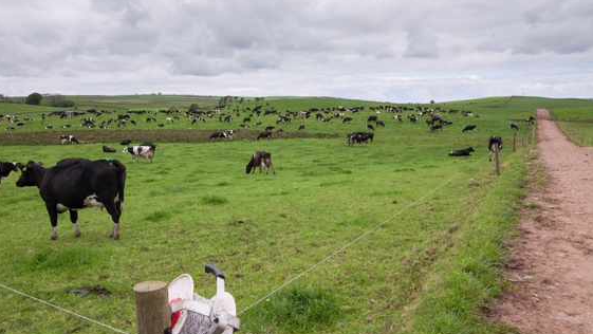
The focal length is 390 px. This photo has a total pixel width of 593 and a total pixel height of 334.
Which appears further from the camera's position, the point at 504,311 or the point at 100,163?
the point at 100,163

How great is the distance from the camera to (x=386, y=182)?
64.3 ft

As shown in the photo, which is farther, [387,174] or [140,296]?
[387,174]

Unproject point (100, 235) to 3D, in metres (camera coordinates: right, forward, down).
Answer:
(-6.05, 11.89, 2.11)

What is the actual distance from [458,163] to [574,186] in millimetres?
12959

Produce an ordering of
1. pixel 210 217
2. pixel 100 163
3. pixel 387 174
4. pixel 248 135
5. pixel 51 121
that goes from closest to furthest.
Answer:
1. pixel 100 163
2. pixel 210 217
3. pixel 387 174
4. pixel 248 135
5. pixel 51 121

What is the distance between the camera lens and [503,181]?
15440mm

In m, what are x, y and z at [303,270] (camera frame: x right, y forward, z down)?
(0.16, 8.65, 2.28)

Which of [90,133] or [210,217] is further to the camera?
[90,133]

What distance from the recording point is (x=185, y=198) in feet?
56.3

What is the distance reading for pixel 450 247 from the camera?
28.6ft

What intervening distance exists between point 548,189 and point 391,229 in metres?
6.44

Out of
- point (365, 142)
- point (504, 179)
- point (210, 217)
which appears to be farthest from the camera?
point (365, 142)

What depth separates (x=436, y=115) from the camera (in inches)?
2769

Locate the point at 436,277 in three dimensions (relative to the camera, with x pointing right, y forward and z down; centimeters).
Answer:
(247, 701, 196)

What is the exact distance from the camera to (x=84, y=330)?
6.52 m

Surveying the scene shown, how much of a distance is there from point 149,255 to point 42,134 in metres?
51.4

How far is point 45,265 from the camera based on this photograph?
9.11 metres

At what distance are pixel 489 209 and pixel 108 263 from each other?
10060 mm

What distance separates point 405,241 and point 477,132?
4912cm

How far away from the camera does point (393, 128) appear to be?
197 ft

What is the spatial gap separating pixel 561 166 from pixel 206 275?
59.6 feet

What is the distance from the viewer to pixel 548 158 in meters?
22.8
